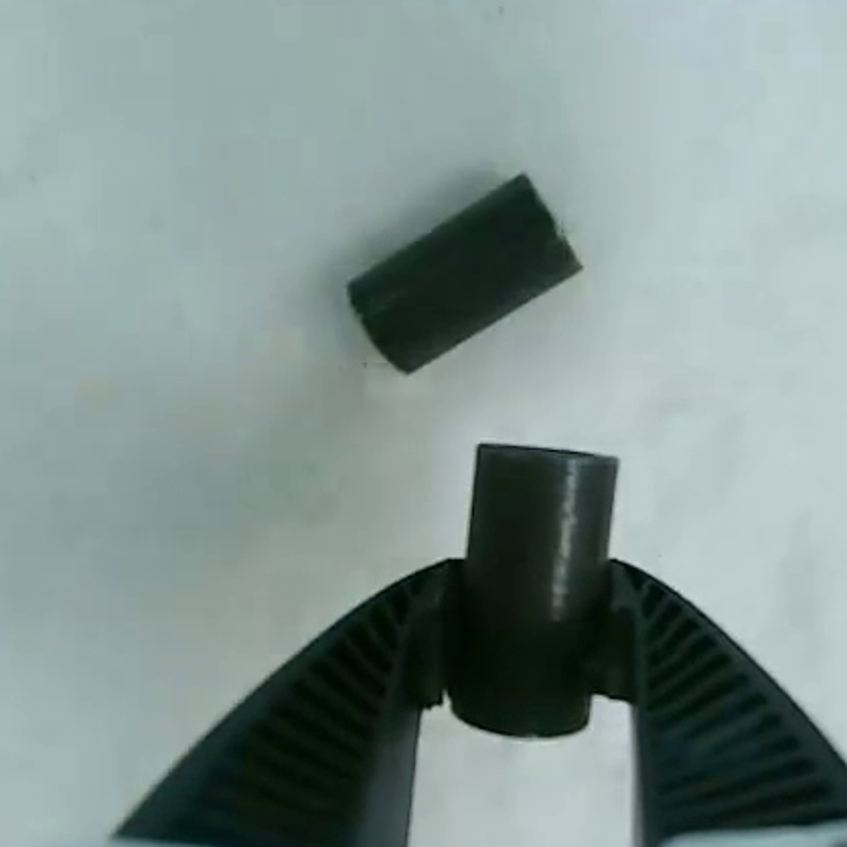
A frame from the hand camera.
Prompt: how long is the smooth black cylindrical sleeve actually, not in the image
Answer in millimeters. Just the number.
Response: 38

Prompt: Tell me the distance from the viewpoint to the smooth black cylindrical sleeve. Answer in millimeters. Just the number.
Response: 116

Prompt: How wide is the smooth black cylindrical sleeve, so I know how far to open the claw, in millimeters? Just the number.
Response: 19

